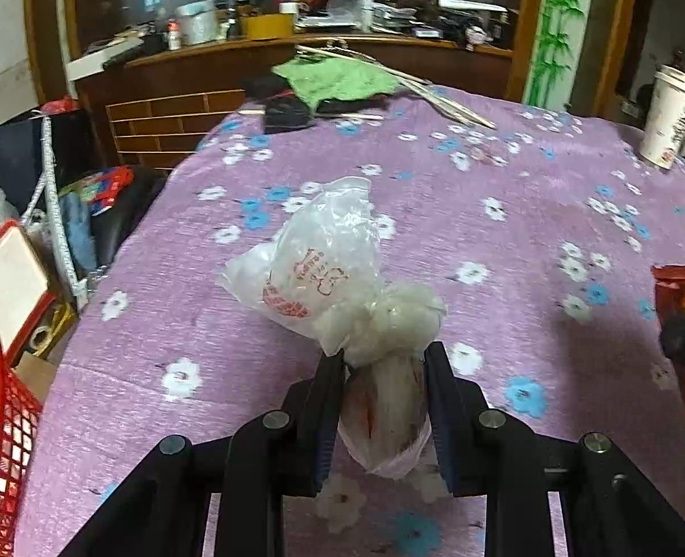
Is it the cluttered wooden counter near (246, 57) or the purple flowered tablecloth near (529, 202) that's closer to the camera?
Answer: The purple flowered tablecloth
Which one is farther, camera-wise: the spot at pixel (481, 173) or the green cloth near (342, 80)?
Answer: The green cloth near (342, 80)
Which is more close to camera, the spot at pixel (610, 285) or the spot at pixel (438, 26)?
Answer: The spot at pixel (610, 285)
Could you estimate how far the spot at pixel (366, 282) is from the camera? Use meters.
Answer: 0.102 m
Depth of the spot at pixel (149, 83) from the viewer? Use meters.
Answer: 0.694 m
